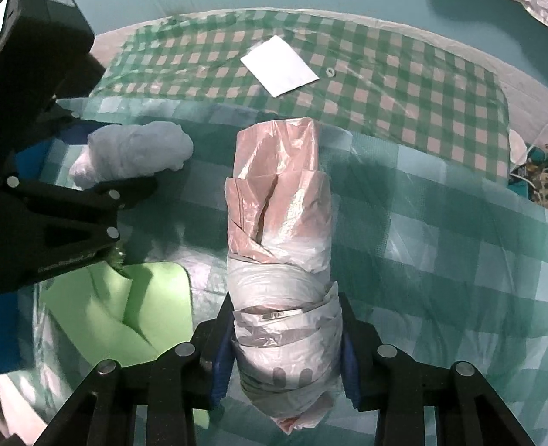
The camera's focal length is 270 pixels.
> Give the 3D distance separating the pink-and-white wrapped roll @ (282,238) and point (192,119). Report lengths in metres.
0.145 m or so.
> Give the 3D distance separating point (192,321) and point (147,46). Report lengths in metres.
0.870 m or so.
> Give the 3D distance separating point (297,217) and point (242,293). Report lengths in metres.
0.031 m or so.
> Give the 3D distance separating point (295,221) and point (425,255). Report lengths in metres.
0.106 m or so.
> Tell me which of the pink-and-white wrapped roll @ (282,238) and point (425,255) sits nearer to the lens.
Should be the pink-and-white wrapped roll @ (282,238).
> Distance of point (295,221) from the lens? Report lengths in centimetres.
About 8.6 cm from the camera.
